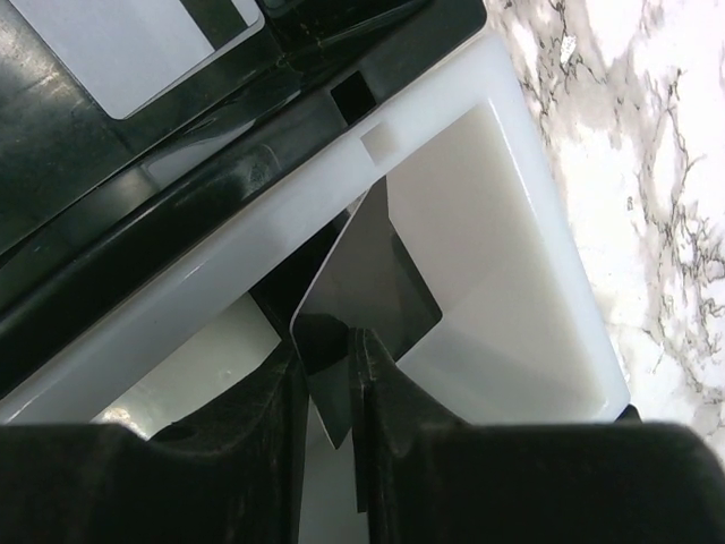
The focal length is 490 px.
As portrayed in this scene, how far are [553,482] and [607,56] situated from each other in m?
0.246

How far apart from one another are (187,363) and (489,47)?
0.424 feet

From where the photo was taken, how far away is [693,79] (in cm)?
25.9

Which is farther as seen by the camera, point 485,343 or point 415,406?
point 485,343

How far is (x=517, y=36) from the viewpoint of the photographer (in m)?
0.199

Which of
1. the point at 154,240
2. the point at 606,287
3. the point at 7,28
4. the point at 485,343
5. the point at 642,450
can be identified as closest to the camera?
the point at 642,450

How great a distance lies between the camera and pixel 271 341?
17.4 centimetres

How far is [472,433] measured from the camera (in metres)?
0.033

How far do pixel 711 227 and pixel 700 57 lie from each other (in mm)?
102

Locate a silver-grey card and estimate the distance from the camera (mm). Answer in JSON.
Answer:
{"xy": [136, 45], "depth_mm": 134}

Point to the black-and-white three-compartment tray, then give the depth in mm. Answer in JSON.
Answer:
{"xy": [211, 249], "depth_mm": 80}

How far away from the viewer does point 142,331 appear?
79 mm

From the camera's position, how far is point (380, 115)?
8.9 centimetres

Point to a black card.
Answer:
(367, 283)

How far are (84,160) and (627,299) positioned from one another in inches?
10.60

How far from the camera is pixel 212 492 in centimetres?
4.8

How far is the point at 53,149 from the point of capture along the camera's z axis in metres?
0.130

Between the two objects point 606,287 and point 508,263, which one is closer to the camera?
point 508,263

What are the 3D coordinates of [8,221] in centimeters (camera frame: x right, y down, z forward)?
(-9.5, -1.3, 12.9)

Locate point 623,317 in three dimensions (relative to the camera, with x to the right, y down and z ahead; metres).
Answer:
(0.147, 0.026, 0.278)
